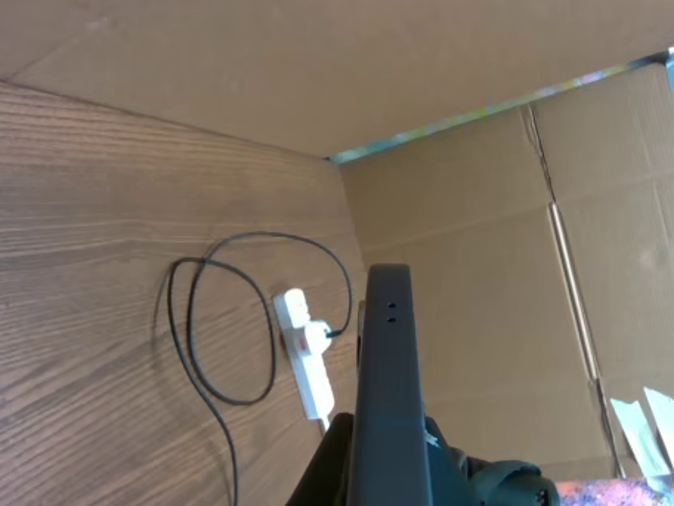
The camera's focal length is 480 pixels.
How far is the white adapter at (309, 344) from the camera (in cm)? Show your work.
Physical size ≈ 20.7 cm
Opposite edges: (294, 289), (329, 412)
Size in the image = √((329 − 294)² + (412 − 289)²) = 128 px
Distance from the camera = focal length × physical size / size in the image = 480 × 20.7 / 128 = 77.6 cm
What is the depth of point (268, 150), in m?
0.85
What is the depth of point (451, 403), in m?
1.11
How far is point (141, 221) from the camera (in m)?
0.55
